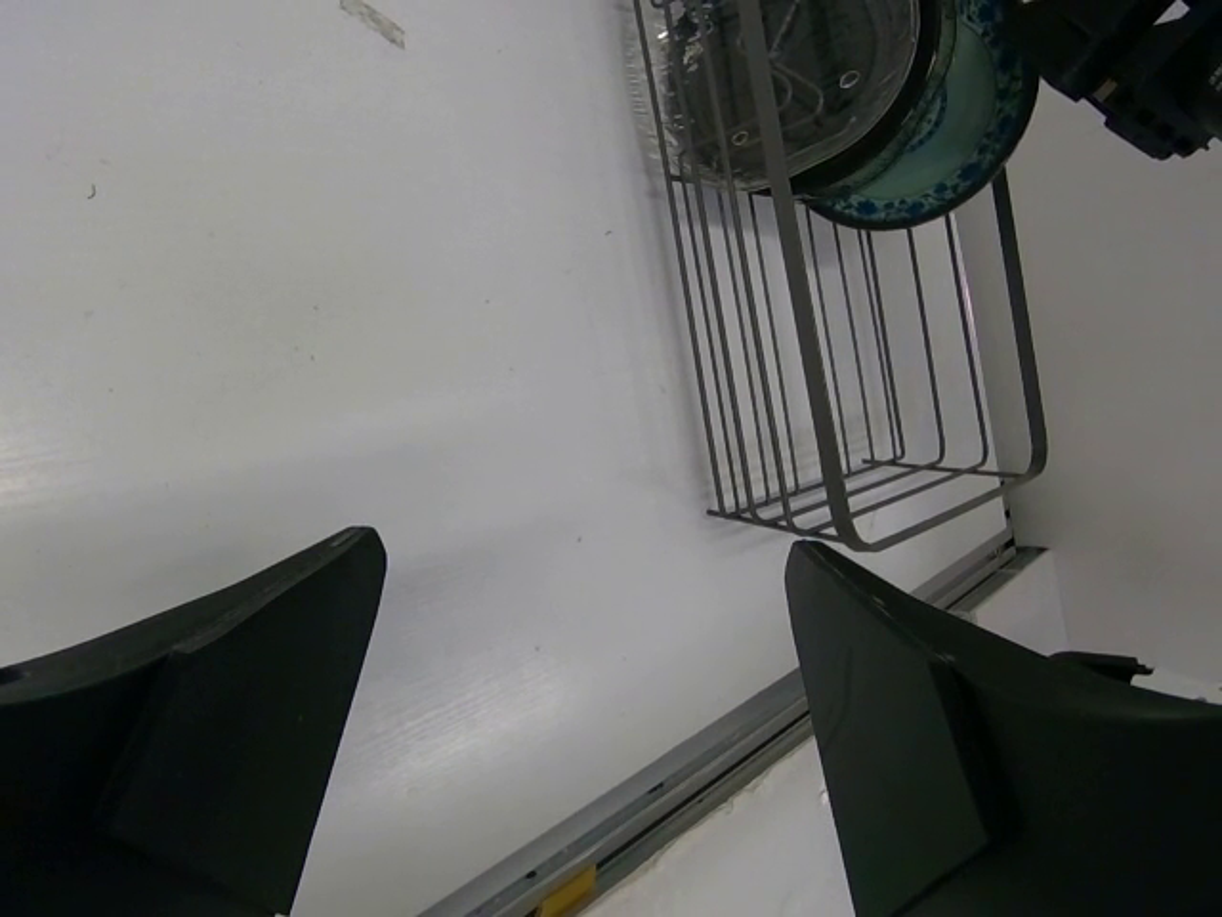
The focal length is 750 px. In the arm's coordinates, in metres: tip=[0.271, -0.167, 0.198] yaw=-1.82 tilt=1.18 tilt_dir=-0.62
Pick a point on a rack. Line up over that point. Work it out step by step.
Rack: at (821, 419)
Where the gripper would land: (282, 562)
Gap right in the image ≈ 0.198 m
Gap up in the image ≈ 0.068 m
Image right, in the arm's axes = (cos(yaw), sin(yaw)) = (cos(-1.82), sin(-1.82)) = (-0.247, -0.969)
Image up, in the arm's axes = (-sin(yaw), cos(yaw)) = (0.969, -0.247)
Move = gap right × image right + gap up × image up = 0.198 × (-0.247, -0.969) + 0.068 × (0.969, -0.247) = (0.017, -0.209) m
Target = tip + move = (0.271, -0.167) + (0.017, -0.209) = (0.288, -0.376) m
Length of the move = √(0.017² + (-0.209)²) = 0.210 m
Lined up before the move (within 0.02 m)? 0.210 ≥ 0.02, so no
